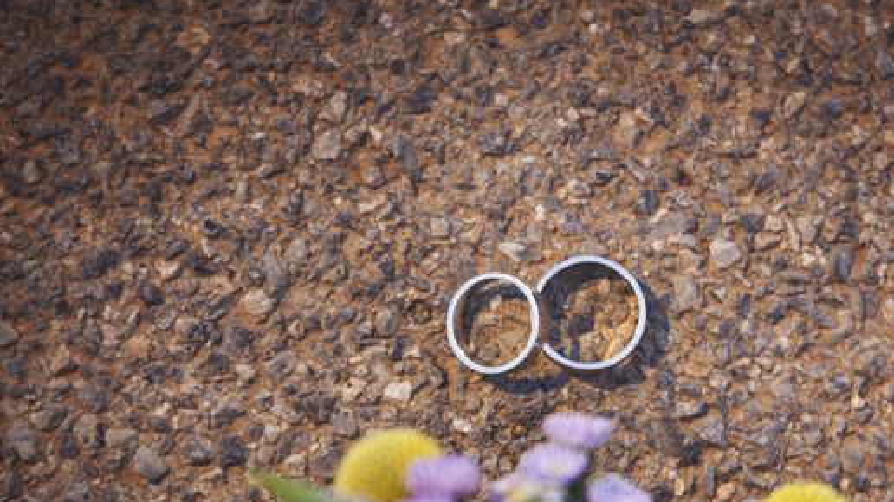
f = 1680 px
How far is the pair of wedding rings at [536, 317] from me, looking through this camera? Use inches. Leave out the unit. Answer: 15.1
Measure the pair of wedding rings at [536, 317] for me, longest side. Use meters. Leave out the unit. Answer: 0.046
